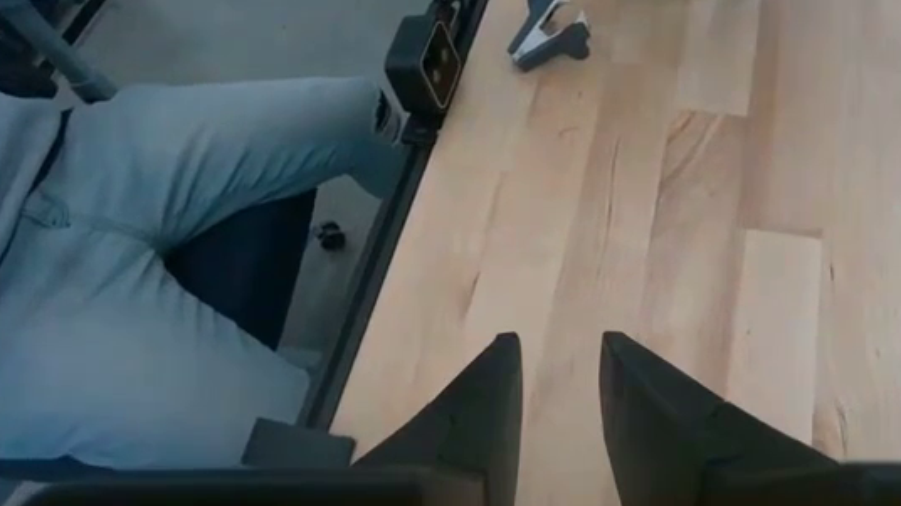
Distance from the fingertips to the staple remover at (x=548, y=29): 0.319m.
